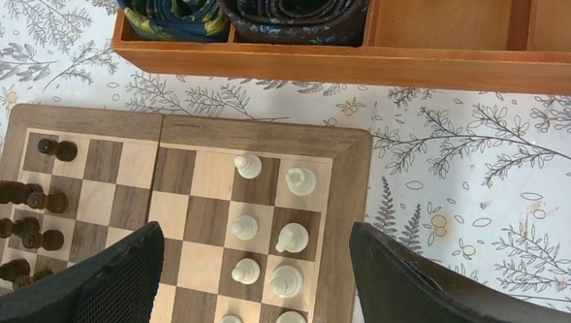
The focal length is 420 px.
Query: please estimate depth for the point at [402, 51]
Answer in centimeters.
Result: 24.1 cm
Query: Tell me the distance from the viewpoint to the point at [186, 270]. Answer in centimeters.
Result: 27.1 cm
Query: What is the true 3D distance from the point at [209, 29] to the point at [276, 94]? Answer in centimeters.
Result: 6.7 cm
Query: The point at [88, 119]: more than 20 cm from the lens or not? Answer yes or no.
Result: yes
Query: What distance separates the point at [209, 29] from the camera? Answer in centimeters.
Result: 26.4 cm
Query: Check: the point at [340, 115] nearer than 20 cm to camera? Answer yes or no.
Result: no
